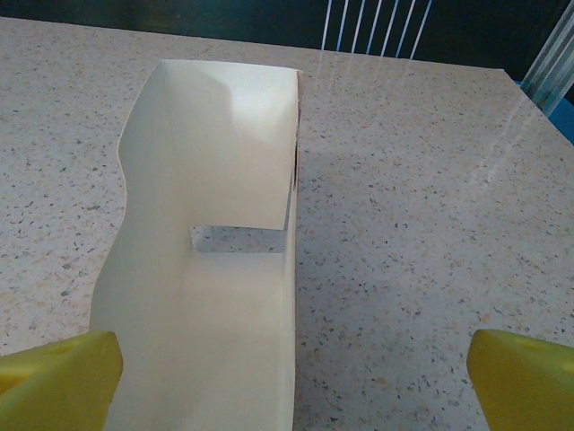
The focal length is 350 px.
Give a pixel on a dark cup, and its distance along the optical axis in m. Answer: not found
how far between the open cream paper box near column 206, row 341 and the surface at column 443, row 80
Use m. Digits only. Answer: 0.39
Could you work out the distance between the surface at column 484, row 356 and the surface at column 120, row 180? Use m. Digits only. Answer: 0.23
